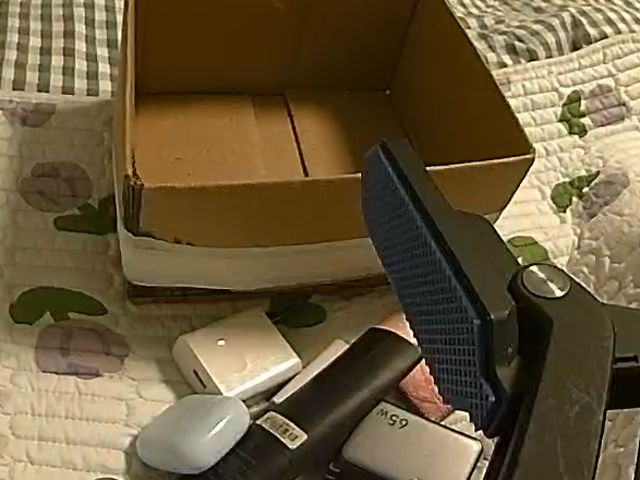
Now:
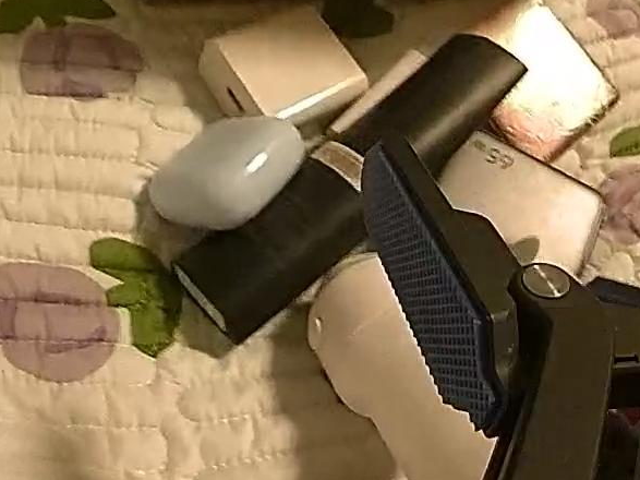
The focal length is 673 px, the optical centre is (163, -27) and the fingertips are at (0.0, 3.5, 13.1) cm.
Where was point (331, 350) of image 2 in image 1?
out of view
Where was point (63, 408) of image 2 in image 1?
out of view
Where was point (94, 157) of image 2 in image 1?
[94, 421]
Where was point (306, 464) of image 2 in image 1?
out of view
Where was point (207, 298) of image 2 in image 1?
out of view
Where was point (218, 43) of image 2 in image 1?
[187, 338]
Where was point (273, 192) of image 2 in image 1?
[226, 449]
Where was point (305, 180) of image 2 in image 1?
[251, 441]
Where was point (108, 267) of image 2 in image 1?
out of view
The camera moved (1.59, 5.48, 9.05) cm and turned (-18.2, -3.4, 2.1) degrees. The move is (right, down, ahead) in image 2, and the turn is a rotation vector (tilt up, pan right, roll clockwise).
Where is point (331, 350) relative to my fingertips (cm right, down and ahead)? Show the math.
In image 1: out of view, so can't triangulate
Estimated depth ≈ 17.0 cm
Right of the camera ≈ 4.9 cm
Down from the camera ≈ 11.0 cm
Offset = (right, down, depth) − fingertips = (4.9, 11.0, 17.0) − (0.0, 3.5, 13.1) = (4.9, 7.5, 3.9) cm
Would closing now pinch that exact spot? no
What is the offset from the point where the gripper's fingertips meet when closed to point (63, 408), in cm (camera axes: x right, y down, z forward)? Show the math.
In image 1: out of view, so can't triangulate
Estimated depth ≈ 16.8 cm
Right of the camera ≈ -3.0 cm
Down from the camera ≈ 12.9 cm
Offset = (right, down, depth) − fingertips = (-3.0, 12.9, 16.8) − (0.0, 3.5, 13.1) = (-3.0, 9.4, 3.7) cm
Would closing now pinch that exact spot? no
